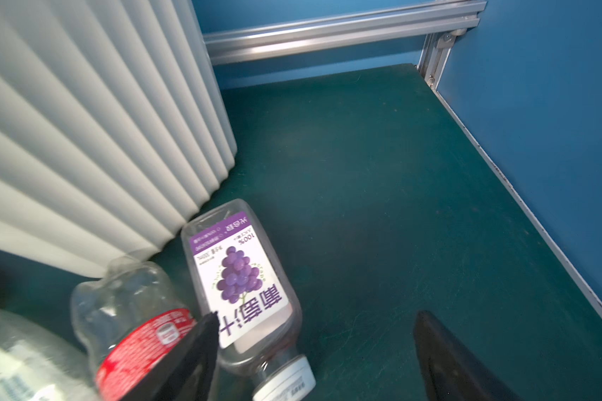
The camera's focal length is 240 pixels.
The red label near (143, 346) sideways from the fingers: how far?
Left: 10.8 cm.
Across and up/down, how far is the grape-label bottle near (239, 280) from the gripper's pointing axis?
Left: 5.8 cm, then down: 6.1 cm.
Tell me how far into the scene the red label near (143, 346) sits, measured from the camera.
Around 15.4 cm.
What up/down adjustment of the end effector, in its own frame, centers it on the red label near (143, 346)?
Down: 6.7 cm.
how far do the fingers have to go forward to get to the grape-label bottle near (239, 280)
Around 8.0 cm.
